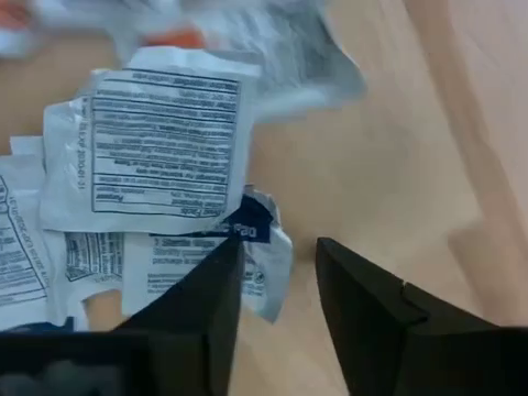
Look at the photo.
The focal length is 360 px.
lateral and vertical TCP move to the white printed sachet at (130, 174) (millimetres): left: 45 / up: 26
